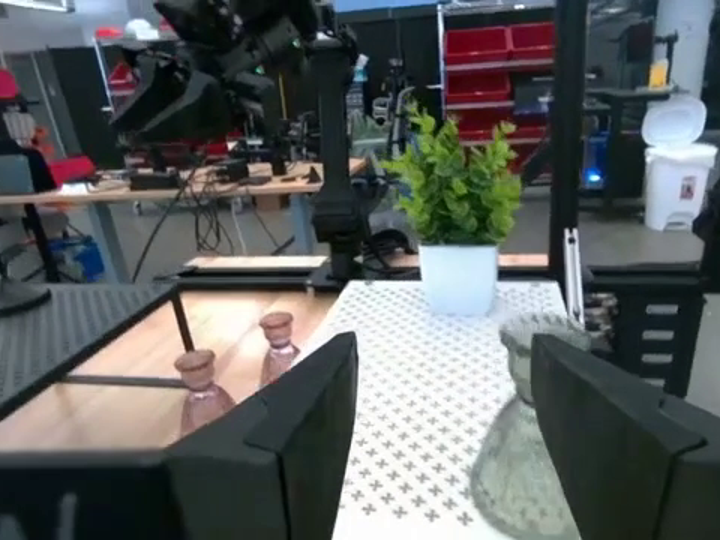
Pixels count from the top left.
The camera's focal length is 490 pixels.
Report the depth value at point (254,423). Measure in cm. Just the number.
6.8
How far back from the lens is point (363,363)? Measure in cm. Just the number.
38.7
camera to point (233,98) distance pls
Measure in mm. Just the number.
447
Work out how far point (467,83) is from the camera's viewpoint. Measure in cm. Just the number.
434.7
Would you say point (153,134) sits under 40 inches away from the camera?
yes
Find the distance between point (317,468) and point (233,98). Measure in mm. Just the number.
429
